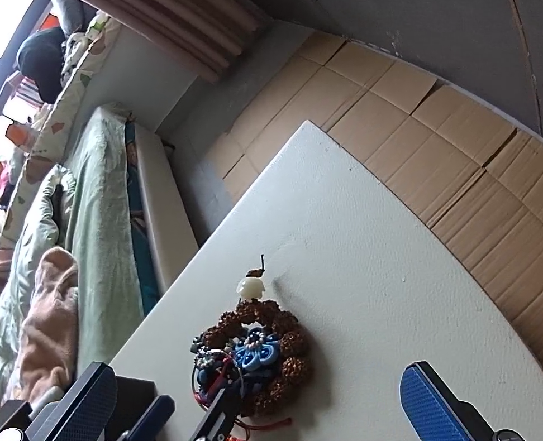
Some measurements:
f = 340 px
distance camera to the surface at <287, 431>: 7.9 inches
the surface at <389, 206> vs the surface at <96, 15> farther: the surface at <96, 15>
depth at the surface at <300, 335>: 8.4 inches
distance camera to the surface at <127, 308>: 23.1 inches
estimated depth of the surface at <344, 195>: 9.7 inches
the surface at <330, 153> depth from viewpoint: 10.6 inches
